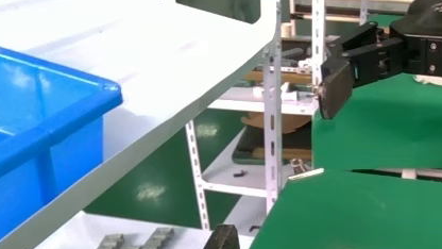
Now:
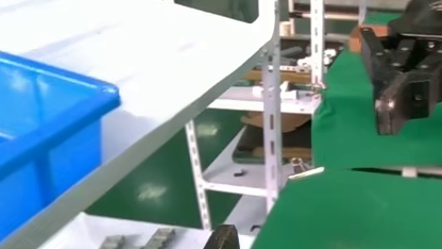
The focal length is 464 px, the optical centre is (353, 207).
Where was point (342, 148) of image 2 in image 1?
[342, 149]
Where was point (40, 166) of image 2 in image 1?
[42, 163]
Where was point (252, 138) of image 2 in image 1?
[252, 139]
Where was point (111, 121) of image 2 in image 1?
[112, 119]
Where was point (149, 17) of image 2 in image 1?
[151, 16]
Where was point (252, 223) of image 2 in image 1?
[251, 224]
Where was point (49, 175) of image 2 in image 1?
[50, 172]
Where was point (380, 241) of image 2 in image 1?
[380, 242]
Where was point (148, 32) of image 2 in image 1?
[149, 31]
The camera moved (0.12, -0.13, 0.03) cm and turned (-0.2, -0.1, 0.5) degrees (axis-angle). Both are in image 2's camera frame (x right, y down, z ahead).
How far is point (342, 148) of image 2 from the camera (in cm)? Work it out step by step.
Match in image 1: (342, 149)
Lens distortion: small
Without the rotation = (342, 149) rotated by (0.2, 0.1, -0.5) degrees = (342, 147)
Parallax in y = 147 - 148 = -1 px, too small to triangulate
Depth by eye: about 136.4 cm
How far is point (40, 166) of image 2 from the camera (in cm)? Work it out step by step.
Match in image 1: (42, 163)
Lens distortion: small
Without the rotation = (42, 163) rotated by (0.2, 0.1, -0.5) degrees = (43, 164)
Parallax in x = 43 - 40 = 3 px, too small to triangulate
Depth by eye: about 28.6 cm
